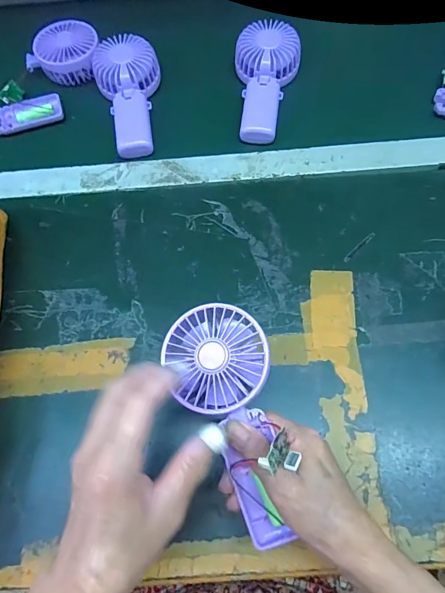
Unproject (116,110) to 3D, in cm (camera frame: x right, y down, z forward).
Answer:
(-13.7, -24.0, 49.8)

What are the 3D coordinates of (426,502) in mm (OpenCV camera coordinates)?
(172, 173, 324)

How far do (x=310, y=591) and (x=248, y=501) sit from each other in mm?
154

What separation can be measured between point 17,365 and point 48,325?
48mm

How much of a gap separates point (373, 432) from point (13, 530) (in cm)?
32.7

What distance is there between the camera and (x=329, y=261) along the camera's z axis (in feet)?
1.40

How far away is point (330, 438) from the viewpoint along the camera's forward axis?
1.139 ft

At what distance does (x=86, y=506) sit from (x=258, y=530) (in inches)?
5.39

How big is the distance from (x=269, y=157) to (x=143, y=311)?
245 mm

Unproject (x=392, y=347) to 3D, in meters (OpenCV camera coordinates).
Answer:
(0.167, 0.050, 0.378)

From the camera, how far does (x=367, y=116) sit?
578 millimetres

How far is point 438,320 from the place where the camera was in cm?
39.1

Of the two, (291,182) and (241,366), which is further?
(291,182)

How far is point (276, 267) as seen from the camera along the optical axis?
1.389ft

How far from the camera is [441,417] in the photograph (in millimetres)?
352

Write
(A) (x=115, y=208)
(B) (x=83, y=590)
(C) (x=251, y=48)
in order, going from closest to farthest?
1. (B) (x=83, y=590)
2. (A) (x=115, y=208)
3. (C) (x=251, y=48)

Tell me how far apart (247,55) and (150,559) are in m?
0.56

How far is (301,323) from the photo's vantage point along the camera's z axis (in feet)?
1.29

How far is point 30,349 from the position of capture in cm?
39.4

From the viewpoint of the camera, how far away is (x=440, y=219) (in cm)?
44.3

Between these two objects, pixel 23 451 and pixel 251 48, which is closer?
pixel 23 451

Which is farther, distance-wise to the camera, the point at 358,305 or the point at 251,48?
the point at 251,48

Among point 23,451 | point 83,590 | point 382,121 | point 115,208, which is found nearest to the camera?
point 83,590
